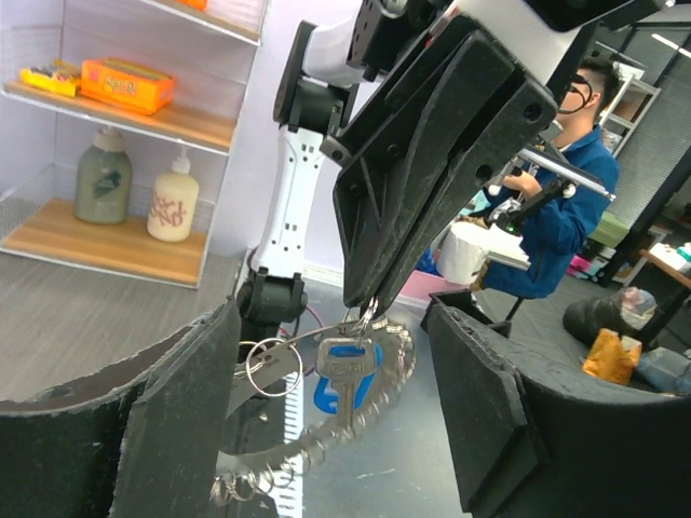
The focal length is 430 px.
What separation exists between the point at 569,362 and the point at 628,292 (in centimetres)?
67.0

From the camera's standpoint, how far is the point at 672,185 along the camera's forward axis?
4006mm

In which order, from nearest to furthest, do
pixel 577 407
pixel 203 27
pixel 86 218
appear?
1. pixel 577 407
2. pixel 203 27
3. pixel 86 218

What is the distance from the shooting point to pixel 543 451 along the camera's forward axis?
70 millimetres

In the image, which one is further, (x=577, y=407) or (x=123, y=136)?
(x=123, y=136)

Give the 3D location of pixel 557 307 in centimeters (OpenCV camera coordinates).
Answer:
(178.2, 38.6, 355.5)

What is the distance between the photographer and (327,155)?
0.23 m

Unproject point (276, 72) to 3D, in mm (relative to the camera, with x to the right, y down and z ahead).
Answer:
(-123, -334, 746)

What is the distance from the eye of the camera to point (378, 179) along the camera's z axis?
20.5cm

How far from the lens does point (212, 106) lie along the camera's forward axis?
769 mm

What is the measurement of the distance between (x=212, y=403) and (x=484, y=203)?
5.844 feet

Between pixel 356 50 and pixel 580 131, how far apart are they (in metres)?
1.42

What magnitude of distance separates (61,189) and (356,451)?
27.90 inches

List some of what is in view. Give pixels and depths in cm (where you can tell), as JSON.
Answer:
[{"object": "person", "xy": [586, 225], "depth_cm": 140.3}, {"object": "keyring", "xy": [403, 362]}, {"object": "blue-headed key", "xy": [346, 373], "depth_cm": 18.5}, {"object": "shelf", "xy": [135, 234], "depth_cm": 78.1}]

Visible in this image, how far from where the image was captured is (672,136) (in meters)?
4.05

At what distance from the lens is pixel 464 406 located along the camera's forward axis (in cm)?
10.8

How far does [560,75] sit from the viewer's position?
80.0cm

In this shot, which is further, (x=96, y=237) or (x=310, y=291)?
(x=310, y=291)
